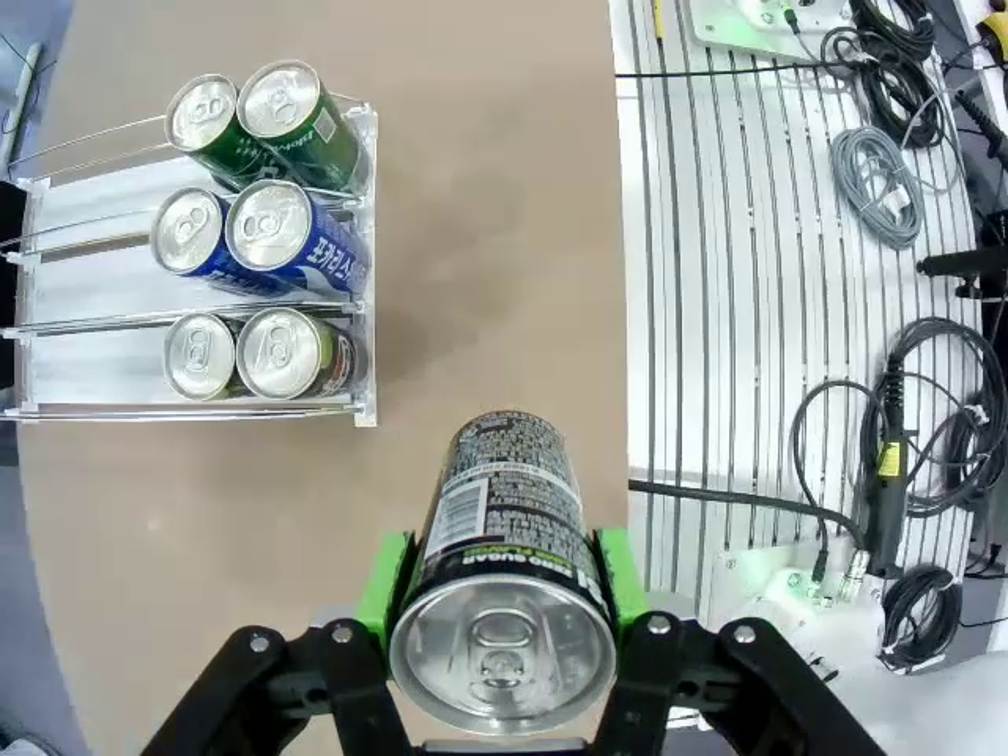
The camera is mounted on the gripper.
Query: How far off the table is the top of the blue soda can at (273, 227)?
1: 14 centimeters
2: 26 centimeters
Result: 1
